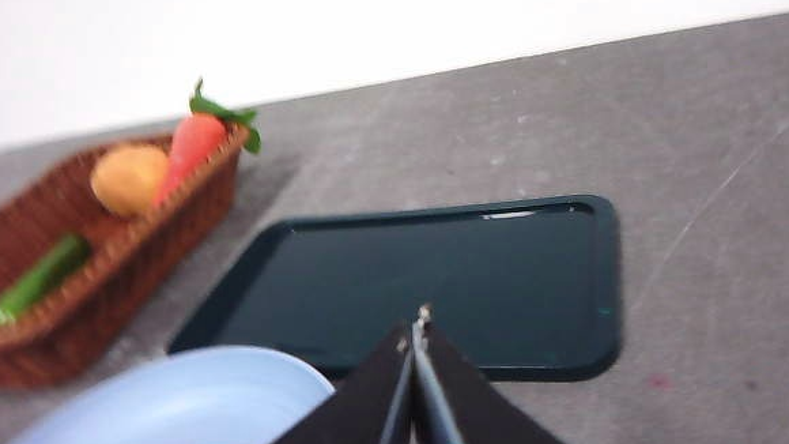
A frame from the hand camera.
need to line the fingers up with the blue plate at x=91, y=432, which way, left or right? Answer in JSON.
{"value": "left"}

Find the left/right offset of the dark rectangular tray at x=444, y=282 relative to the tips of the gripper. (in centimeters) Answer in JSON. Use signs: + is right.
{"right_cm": 1.8}

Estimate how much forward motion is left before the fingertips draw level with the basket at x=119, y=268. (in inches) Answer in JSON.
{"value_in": 9.8}

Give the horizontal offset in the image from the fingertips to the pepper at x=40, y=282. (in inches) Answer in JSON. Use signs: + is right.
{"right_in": -10.2}

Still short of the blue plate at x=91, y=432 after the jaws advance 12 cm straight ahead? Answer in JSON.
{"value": true}

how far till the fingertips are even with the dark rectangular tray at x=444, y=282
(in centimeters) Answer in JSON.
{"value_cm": 23.2}

